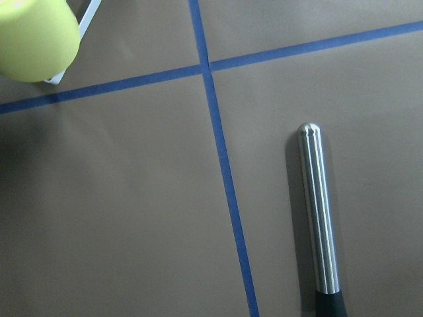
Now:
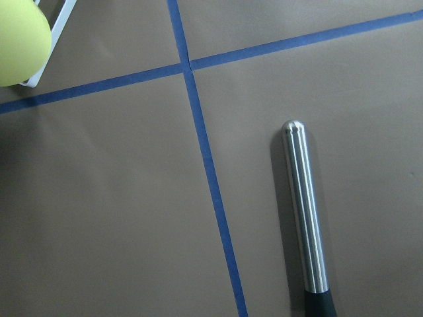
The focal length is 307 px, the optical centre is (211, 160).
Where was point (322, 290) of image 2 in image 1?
[333, 291]
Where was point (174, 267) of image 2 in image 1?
[188, 264]
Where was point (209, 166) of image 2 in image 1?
[225, 165]
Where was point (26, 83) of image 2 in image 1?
[50, 80]
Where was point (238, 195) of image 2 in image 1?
[252, 195]
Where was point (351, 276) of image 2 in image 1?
[362, 278]
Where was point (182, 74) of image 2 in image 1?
[201, 75]
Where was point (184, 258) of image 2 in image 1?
[197, 256]
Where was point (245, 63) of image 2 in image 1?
[263, 66]
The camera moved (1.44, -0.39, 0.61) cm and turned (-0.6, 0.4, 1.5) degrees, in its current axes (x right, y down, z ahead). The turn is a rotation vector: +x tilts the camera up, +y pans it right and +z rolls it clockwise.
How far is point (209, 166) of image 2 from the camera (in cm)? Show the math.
In image 1: (225, 165)
Lens distortion: small
Corrected for the turn = (225, 165) rotated by (0.6, -0.4, -1.5) degrees = (223, 161)
Parallax in x = 223 - 209 = 14 px
Pixels from centre = 223 - 211 = 12 px
Depth = (focal length · move right - pixels from centre · move ahead) / parallax = (307 · 1.44 - 12 · 0.61) / 14 = (442.08 - 7.32) / 14 = 434.76 / 14 = 31.1 cm
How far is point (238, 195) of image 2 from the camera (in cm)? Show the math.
In image 1: (252, 195)
Lens distortion: small
Corrected for the turn = (252, 195) rotated by (0.6, -0.4, -1.5) degrees = (251, 191)
Parallax in x = 251 - 238 = 13 px
Pixels from centre = 251 - 211 = 40 px
Depth = (focal length · move right - pixels from centre · move ahead) / parallax = (307 · 1.44 - 40 · 0.61) / 13 = (442.08 - 24.4) / 13 = 417.68 / 13 = 32.1 cm
